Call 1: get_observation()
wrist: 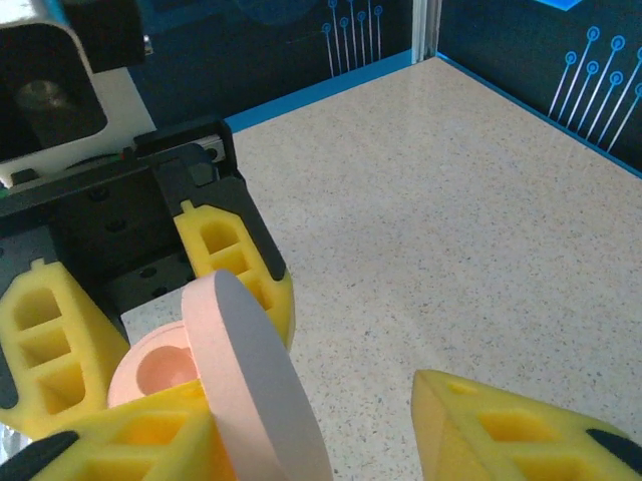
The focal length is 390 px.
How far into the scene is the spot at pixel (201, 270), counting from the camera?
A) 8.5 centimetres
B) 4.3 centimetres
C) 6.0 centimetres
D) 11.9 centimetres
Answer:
D) 11.9 centimetres
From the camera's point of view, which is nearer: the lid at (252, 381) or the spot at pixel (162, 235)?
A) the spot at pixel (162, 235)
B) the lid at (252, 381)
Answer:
B) the lid at (252, 381)
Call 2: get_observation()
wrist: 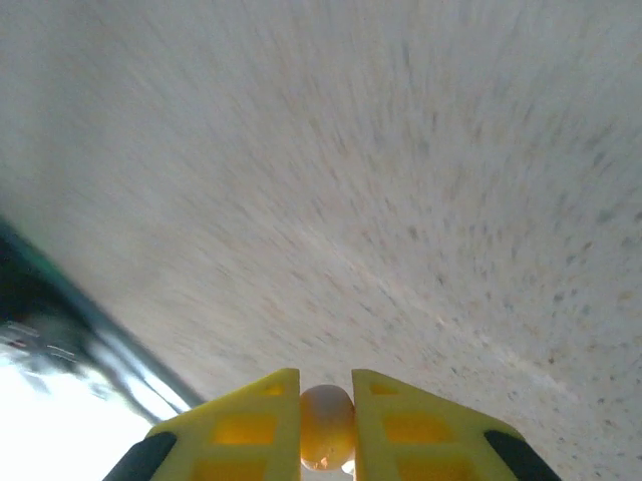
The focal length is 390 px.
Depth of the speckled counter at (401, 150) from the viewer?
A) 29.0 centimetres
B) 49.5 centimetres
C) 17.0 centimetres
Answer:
C) 17.0 centimetres
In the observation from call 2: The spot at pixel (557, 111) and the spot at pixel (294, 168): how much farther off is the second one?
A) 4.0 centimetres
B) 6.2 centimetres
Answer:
B) 6.2 centimetres
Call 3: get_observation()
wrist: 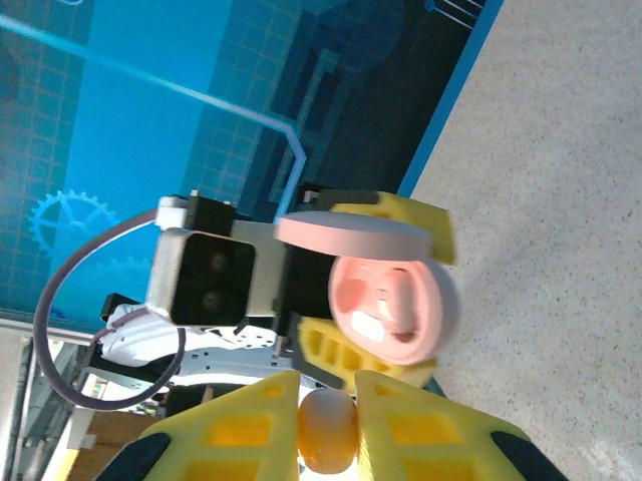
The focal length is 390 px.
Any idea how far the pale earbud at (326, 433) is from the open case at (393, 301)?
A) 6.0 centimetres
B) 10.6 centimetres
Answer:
A) 6.0 centimetres
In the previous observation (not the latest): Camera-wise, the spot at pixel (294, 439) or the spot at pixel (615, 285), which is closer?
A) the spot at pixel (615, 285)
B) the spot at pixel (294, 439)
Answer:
B) the spot at pixel (294, 439)
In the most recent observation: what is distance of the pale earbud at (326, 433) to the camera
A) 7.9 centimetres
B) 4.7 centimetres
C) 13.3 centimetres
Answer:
A) 7.9 centimetres
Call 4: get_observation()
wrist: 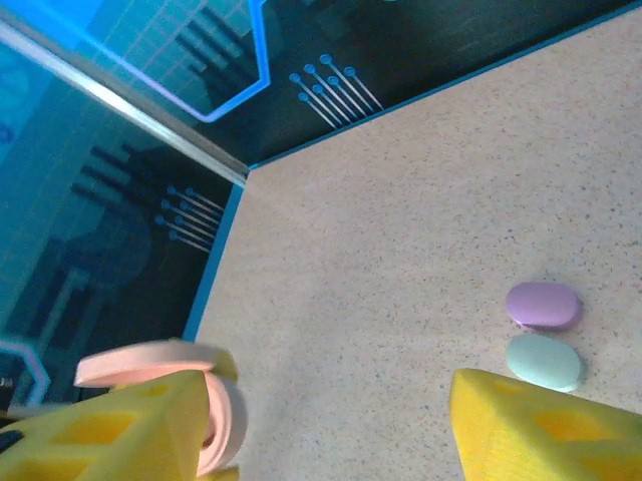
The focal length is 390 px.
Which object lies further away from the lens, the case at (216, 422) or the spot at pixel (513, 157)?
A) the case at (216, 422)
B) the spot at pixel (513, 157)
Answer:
B) the spot at pixel (513, 157)
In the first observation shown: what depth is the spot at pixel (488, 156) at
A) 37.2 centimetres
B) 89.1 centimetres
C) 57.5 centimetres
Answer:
C) 57.5 centimetres
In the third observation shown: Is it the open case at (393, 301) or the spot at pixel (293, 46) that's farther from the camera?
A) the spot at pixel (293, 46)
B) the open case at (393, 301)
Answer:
A) the spot at pixel (293, 46)
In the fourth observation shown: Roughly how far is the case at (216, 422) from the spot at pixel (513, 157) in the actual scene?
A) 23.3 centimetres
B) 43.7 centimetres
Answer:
B) 43.7 centimetres
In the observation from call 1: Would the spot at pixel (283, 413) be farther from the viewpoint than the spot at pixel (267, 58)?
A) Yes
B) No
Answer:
B) No
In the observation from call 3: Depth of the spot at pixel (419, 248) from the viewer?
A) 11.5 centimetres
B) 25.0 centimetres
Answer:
A) 11.5 centimetres
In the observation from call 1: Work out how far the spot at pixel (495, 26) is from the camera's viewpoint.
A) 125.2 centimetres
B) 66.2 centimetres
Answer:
B) 66.2 centimetres
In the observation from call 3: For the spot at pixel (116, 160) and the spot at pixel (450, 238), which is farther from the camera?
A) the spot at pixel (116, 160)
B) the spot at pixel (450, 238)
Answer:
A) the spot at pixel (116, 160)
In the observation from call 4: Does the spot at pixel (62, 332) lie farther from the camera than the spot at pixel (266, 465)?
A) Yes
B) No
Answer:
A) Yes
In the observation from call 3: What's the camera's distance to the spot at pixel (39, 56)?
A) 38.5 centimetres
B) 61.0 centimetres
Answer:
B) 61.0 centimetres
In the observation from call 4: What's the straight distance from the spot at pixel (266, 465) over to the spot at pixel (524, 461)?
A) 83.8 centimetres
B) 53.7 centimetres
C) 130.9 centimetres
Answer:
B) 53.7 centimetres
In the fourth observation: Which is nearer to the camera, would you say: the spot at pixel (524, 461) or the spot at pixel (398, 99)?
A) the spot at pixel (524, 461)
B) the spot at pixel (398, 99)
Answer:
A) the spot at pixel (524, 461)
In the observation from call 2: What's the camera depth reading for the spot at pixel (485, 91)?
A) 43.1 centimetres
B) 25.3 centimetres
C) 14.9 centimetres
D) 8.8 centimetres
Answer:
C) 14.9 centimetres
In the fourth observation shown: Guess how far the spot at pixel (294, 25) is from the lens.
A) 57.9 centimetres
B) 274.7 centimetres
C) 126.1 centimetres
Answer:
A) 57.9 centimetres
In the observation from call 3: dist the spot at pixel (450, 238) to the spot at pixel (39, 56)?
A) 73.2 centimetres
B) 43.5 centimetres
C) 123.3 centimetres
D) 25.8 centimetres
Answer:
A) 73.2 centimetres
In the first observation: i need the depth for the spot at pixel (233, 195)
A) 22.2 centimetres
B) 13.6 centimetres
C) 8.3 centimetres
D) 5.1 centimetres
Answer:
B) 13.6 centimetres
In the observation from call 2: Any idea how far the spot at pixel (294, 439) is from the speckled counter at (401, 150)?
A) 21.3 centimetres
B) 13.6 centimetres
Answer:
B) 13.6 centimetres
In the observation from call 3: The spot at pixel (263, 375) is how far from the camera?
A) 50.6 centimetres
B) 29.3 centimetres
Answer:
A) 50.6 centimetres
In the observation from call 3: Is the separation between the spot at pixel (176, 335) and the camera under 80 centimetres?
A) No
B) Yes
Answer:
B) Yes
